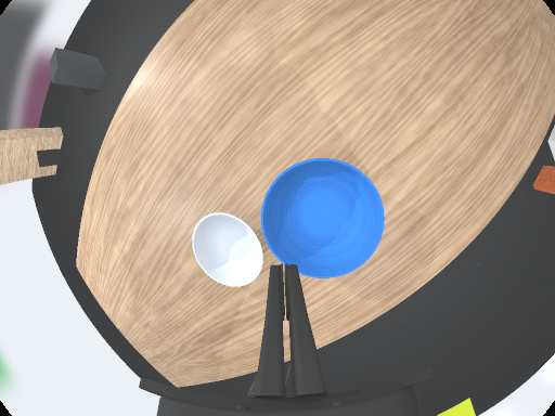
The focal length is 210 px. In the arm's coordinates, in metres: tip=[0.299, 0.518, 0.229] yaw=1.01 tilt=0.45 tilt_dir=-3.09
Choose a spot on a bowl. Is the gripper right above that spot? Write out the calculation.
Bowl: pixel (322, 218)
Going straight down, the gripper lands at: (310, 212)
Error right in the picture ≈ 0.016 m
Error up in the picture ≈ -0.007 m
Picture right, in the arm's axes = (cos(yaw), sin(yaw)) = (cos(1.01), sin(1.01)) = (0.532, 0.847)
Picture up, in the arm's axes = (-sin(yaw), cos(yaw)) = (-0.847, 0.532)
Move = error right × picture right + error up × picture up = 0.016 × (0.532, 0.847) + (-0.007) × (-0.847, 0.532) = (0.014, 0.010) m
Target = tip + move = (0.299, 0.518) + (0.014, 0.010) = (0.313, 0.528) m
Distance to move = √(0.014² + 0.010²) = 0.017 m
Lined up (within 0.02 m)? 0.017 < 0.02, so yes
